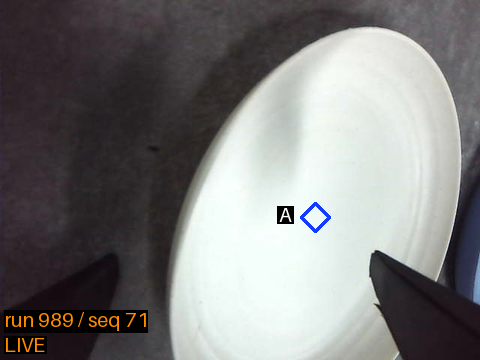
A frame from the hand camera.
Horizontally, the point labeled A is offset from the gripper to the right.
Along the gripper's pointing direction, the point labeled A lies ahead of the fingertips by 6.2 centimetres.
